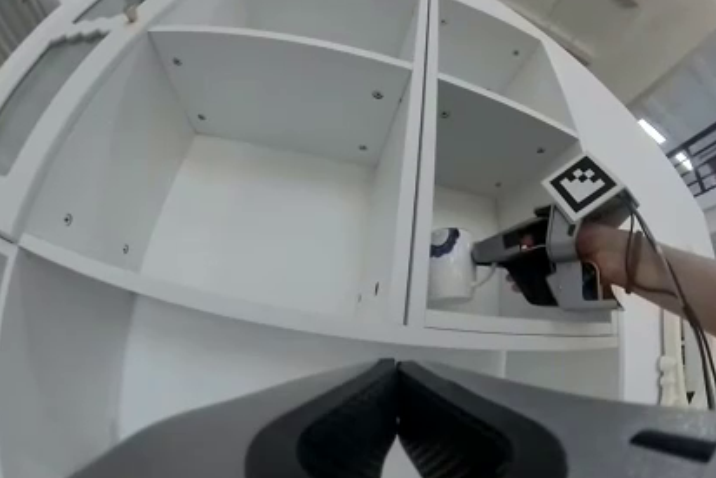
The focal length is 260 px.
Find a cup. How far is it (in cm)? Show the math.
Position in the image: (444, 268)
Edge pixels: (457, 228), (457, 301)
Size in the image = 301 - 228 = 73 px
True size: about 9.7 cm
Depth = focal length * true size / size in the image = 260 * 9.7 / 73 = 34.5 cm
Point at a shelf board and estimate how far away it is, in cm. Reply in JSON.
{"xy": [508, 325], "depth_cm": 22.8}
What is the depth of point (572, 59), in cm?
117.1
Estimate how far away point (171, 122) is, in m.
0.355
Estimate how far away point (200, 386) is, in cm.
33.0
